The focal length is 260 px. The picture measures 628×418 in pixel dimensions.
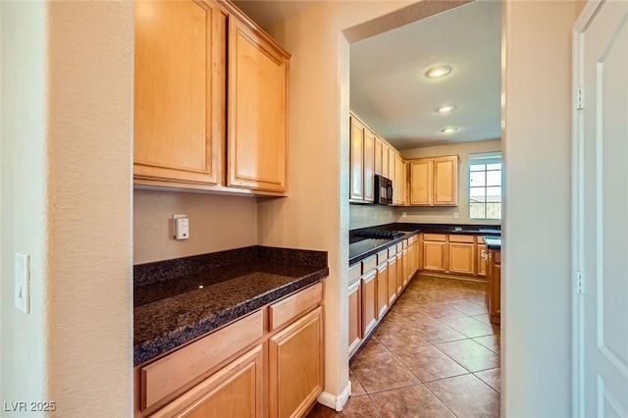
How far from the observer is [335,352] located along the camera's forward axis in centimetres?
167

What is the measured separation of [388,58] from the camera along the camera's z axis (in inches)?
91.4

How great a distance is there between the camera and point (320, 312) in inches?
64.6

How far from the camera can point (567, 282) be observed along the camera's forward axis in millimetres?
1130

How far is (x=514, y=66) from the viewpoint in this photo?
3.87ft

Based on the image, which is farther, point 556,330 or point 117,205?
point 556,330

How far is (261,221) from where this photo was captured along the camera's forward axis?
1942 millimetres

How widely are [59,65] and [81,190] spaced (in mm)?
234

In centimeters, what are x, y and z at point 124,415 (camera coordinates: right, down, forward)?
(-42, 46, 58)

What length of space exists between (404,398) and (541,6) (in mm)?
2307

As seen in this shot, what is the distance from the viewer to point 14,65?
556mm

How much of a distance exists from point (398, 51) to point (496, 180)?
405cm

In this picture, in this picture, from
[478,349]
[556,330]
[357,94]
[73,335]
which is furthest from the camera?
[357,94]

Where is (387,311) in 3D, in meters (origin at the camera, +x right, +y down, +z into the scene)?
(0.86, 1.21, 3.09)

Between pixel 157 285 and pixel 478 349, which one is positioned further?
pixel 478 349

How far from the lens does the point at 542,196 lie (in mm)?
1161

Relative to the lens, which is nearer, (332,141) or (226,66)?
(226,66)

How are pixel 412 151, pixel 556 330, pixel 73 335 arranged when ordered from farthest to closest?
pixel 412 151 > pixel 556 330 > pixel 73 335

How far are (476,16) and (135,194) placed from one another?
2412 millimetres

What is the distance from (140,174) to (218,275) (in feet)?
2.27

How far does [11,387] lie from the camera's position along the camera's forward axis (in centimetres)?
58

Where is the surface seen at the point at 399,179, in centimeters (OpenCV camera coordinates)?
(162, -56, 492)

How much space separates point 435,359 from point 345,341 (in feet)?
3.42
